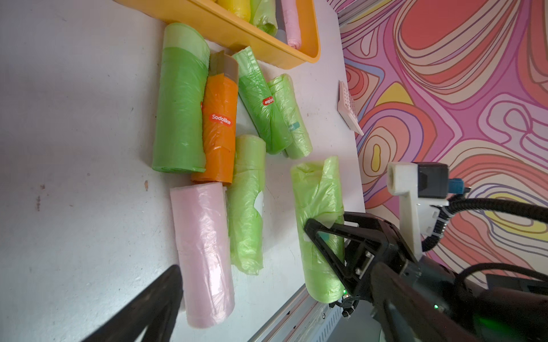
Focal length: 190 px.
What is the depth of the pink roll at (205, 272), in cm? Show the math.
Real size ~ 12.7 cm
Opposite edges: (196, 185), (212, 325)
Size in the image = sqrt((212 - 196)**2 + (325 - 185)**2) = 141 px
Depth = focal length * real size / size in the image = 190 * 12.7 / 141 = 17.1 cm
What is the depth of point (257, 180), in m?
0.239
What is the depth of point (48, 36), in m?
0.152
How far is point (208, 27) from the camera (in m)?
0.223
